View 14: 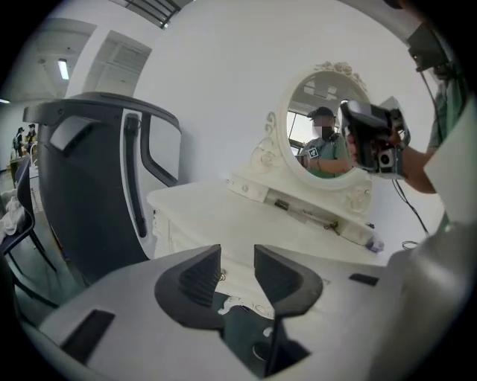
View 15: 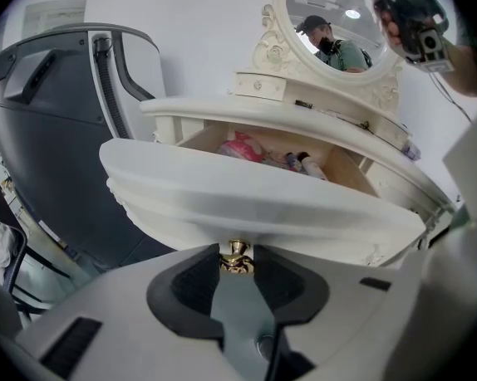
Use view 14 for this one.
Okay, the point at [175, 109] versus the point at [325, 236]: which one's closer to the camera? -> The point at [325, 236]
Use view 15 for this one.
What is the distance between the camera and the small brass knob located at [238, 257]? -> 9.2 centimetres
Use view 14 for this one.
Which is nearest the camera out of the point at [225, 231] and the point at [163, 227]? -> The point at [225, 231]
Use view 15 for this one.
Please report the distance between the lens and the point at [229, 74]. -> 43.7 centimetres
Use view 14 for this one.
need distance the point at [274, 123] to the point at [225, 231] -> 52.6 centimetres
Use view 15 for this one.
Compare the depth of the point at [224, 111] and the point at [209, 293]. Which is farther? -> The point at [224, 111]
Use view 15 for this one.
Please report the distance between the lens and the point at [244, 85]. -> 35.7 centimetres
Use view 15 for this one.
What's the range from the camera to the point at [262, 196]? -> 7.2 centimetres
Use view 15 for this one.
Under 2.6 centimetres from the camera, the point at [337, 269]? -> No
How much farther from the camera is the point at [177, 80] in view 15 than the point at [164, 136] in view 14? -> 7.4 centimetres
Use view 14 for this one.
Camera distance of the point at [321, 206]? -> 39.4 centimetres
